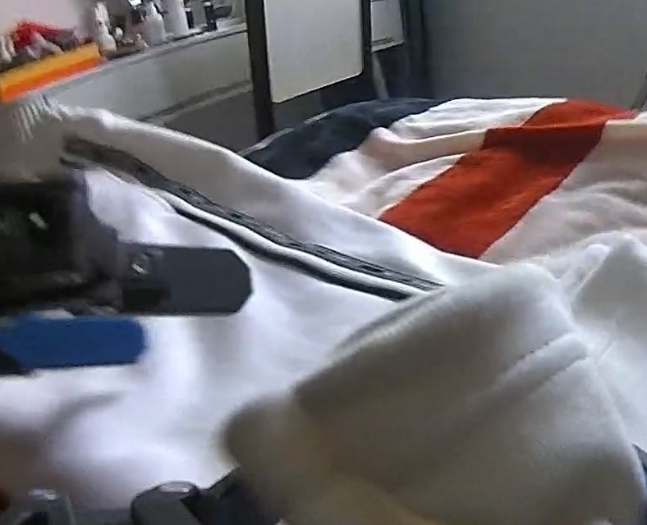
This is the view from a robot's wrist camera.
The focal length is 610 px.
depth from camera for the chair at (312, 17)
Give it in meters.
1.329 m

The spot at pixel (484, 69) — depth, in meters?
1.818 m

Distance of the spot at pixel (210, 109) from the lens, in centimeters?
143.5 cm

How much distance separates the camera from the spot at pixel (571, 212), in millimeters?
396 mm

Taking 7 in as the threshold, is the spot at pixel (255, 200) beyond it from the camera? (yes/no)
yes

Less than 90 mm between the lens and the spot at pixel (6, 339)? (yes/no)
no

